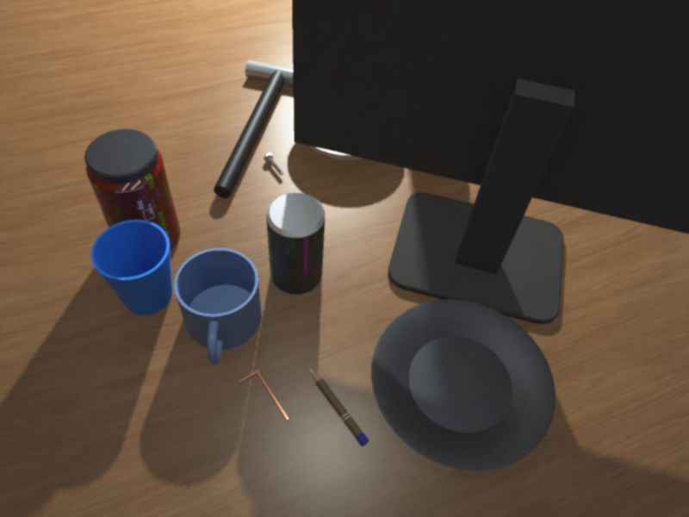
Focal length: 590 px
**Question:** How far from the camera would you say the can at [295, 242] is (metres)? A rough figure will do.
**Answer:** ~0.65 meters.

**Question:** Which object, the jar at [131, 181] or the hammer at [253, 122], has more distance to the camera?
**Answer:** The hammer.

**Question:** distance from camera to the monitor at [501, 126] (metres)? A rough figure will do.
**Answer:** ~0.61 meters.

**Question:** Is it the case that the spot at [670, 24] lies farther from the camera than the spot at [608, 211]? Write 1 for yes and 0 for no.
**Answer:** 0

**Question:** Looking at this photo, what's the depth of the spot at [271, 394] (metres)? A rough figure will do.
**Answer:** ~0.66 meters.

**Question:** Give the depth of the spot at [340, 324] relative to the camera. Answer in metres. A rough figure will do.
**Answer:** ~0.72 meters.

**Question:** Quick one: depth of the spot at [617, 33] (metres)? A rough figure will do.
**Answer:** ~0.51 meters.

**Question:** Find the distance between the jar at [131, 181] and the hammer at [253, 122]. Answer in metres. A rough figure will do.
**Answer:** ~0.29 meters.

